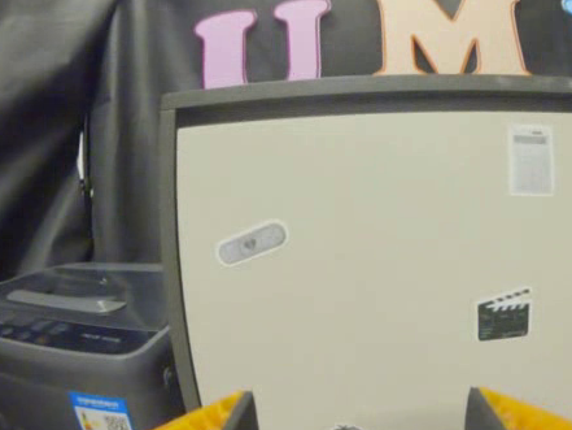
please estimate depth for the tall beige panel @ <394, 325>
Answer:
0.304 m.
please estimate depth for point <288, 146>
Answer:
0.312 m.
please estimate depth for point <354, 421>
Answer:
0.314 m.
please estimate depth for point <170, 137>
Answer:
0.332 m.
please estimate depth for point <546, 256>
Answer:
0.277 m.
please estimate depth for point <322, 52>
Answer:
0.773 m.
